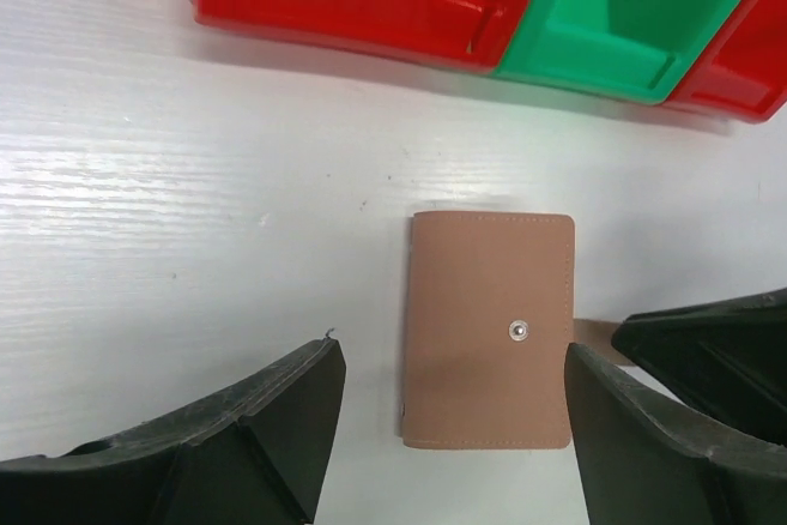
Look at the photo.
Prompt: Jaw opening for the leather at (491, 270)?
Response: 3.1 inches wide.

Prompt: Measure the straight-line distance from the leather at (491, 270) to the green plastic bin at (618, 48).
Response: approx 5.0 inches

